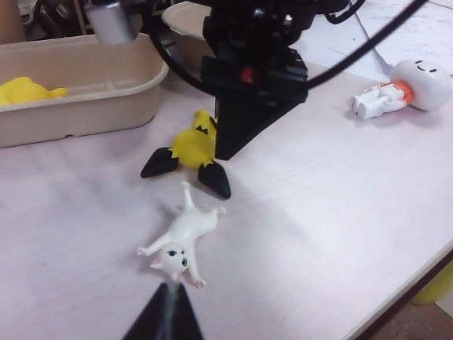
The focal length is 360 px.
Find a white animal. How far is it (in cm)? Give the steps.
Location: (191, 224)
Edge pixels: (167, 272), (207, 212)
Apparent span = sqrt((207 - 167)**2 + (272 - 212)**2) = 72 px
True span ~ 4.8 cm
Depth = focal length * true span / apparent span = 360 * 4.8 / 72 = 24.0 cm
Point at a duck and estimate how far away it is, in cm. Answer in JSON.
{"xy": [19, 90], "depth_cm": 28.8}
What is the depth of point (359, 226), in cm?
23.2
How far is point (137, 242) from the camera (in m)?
0.227
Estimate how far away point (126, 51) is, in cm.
36.0
